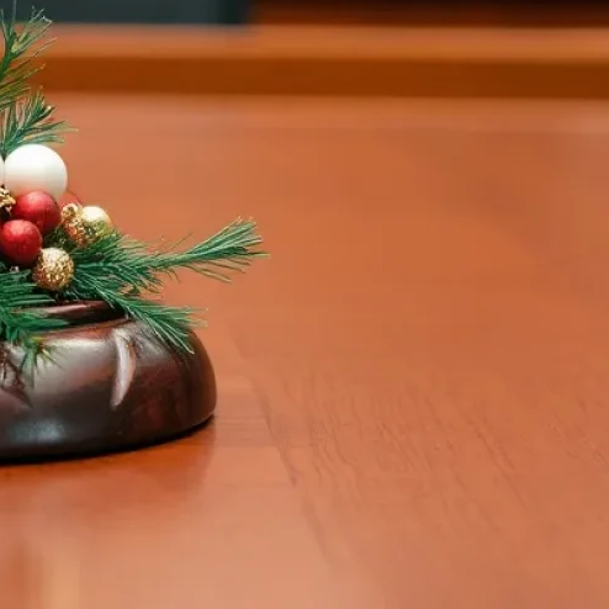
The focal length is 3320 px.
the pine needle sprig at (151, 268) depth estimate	58.2 cm
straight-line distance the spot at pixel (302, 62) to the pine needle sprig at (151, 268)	23.9 cm
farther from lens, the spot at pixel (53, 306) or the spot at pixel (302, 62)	the spot at pixel (302, 62)
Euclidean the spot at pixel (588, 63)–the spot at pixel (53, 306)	29.2 cm
